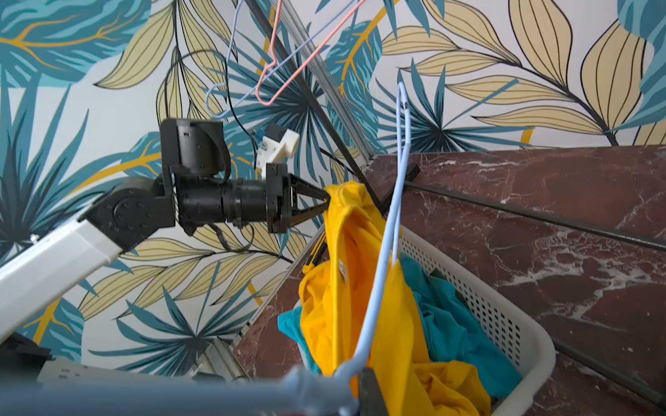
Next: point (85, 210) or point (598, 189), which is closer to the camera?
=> point (85, 210)
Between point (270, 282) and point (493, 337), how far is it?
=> approx. 655 mm
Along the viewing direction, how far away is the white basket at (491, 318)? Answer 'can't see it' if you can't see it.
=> approx. 364 mm
